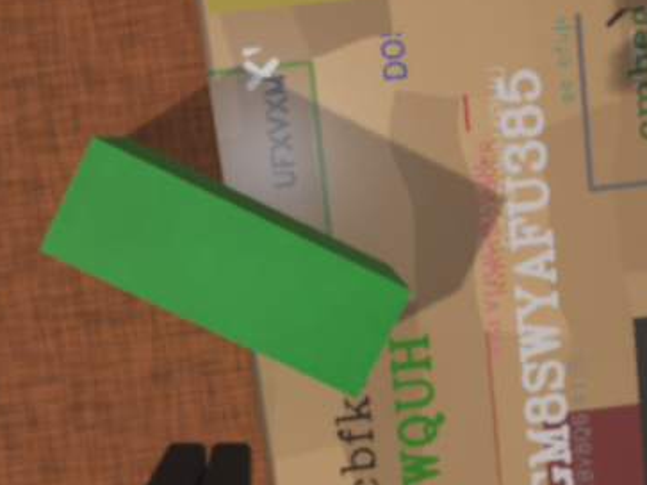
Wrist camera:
Lateral offset direction of the spot at pixel (280, 284) relative to the TCP: left or right?
Right.

Is the robot's tool lined up with the block, allowing 9 mm of error?
Nope.

Tell me the along-axis distance from the gripper's tips to the block. Give it in millimeters.
89 mm.

To point my fingers straight at the spot at pixel (280, 284), up or down in my image?
Up.

What forward advance puts the fingertips level with the spot at pixel (280, 284)? Give it in millimeters.
90 mm.

